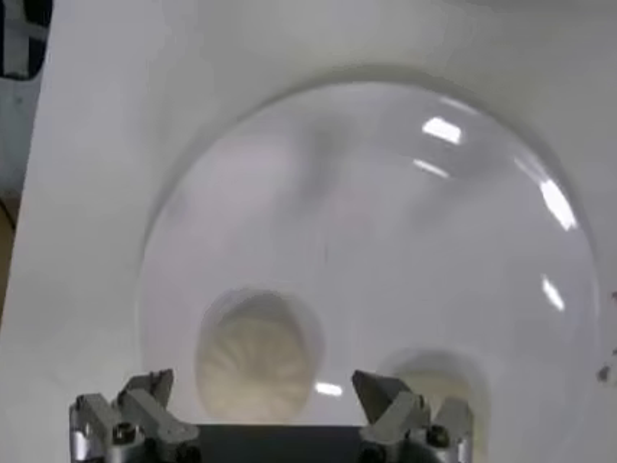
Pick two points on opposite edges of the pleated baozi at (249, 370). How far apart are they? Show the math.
Real size ≈ 8.3 cm
Edges: (197, 370), (312, 370)
Size in pixels = 312 - 197 = 115 px
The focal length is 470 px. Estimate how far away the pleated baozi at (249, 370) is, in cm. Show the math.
Depth = focal length * real size / size in pixels = 470 * 8.3 / 115 = 33.9 cm
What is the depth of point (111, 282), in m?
0.345
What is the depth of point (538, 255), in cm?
33.2
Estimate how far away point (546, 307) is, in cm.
33.5
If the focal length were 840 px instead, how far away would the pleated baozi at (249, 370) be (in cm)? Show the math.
Depth = focal length * real size / size in pixels = 840 * 8.3 / 115 = 60.6 cm
